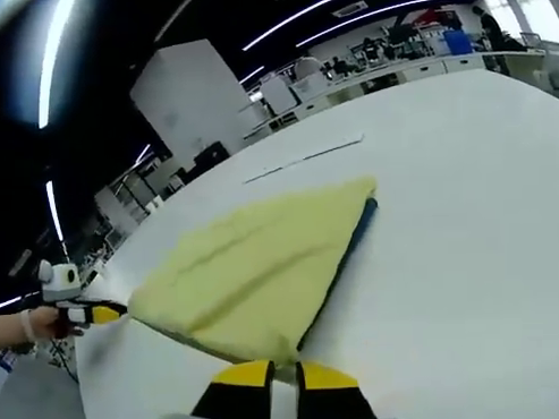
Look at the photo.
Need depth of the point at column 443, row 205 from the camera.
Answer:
Close to 16.0 cm.
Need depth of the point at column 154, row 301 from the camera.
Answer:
Close to 28.2 cm.
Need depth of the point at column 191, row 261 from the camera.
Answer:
Close to 32.5 cm.
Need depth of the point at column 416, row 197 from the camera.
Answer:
Close to 18.7 cm.
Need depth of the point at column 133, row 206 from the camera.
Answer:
Close to 531.7 cm.
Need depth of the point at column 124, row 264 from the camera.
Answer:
Close to 75.2 cm.
